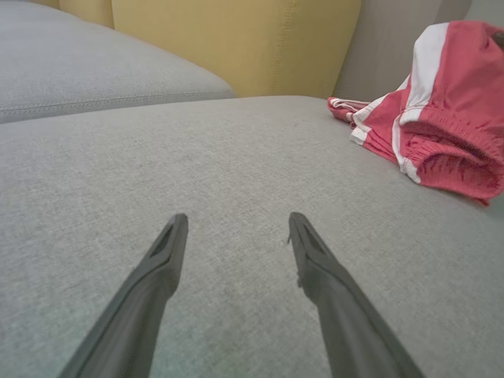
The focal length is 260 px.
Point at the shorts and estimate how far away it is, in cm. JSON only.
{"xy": [452, 120], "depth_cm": 24.0}
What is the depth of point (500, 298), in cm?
16.0
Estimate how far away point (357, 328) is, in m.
0.06
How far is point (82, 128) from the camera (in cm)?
22.6
